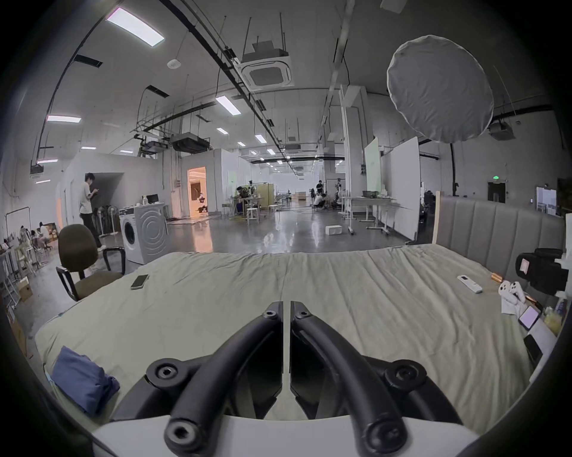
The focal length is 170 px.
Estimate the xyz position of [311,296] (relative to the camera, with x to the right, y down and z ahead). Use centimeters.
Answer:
(8.6, 23.5, 55.6)

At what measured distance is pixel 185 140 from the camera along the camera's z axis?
522.7 cm

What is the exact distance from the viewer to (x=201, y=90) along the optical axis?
3517 mm

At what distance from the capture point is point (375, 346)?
1.009ft

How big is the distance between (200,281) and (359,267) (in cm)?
73.4

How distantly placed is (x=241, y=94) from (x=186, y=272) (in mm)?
4588

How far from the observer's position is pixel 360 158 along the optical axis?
525.6cm

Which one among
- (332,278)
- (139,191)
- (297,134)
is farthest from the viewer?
(297,134)

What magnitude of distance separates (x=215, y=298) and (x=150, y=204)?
2.285 meters

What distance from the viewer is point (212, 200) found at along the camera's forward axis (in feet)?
22.318

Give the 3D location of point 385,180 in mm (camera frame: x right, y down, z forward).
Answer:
(2372, -1167, 3506)

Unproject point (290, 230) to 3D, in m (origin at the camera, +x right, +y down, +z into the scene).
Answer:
(0.102, 0.022, 3.953)

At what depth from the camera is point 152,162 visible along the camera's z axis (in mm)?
5519

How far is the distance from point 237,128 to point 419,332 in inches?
334.07

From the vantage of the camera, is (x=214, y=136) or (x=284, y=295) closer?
(x=284, y=295)

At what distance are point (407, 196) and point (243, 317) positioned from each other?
3.209 metres

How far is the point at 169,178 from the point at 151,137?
202.6cm

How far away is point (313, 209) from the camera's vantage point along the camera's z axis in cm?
682.7

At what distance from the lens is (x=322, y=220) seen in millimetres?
4909

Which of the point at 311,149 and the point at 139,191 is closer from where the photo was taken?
the point at 139,191

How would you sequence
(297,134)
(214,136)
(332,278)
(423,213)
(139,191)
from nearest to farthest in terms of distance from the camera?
(332,278)
(423,213)
(139,191)
(214,136)
(297,134)

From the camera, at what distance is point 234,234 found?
3858mm

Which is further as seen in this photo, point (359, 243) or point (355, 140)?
point (355, 140)
